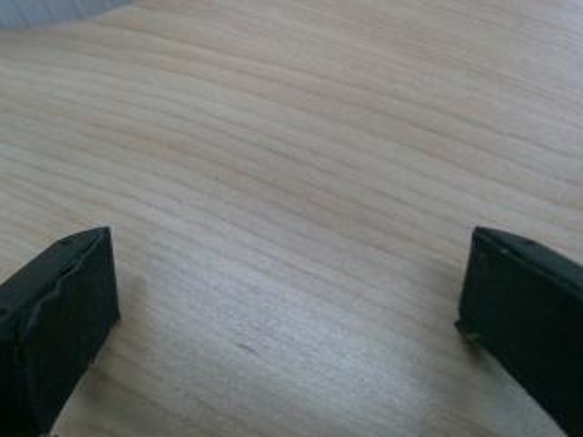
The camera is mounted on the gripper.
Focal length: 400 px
Need the farther of pixel x=503, y=339 and pixel x=37, y=192 from the camera.
pixel x=37, y=192
By how much does the camera's distance to pixel x=409, y=170 exceed its distance to pixel x=226, y=339? (in mm) Leave out the unit.
26
Pixel x=53, y=224 — depth? (in mm) Leave out the unit.
105
How far back from the lens is pixel x=356, y=352? (in mm) Leave out the unit.
95
Depth estimate for pixel x=350, y=168, please. (in mm) Leave out the unit.
120
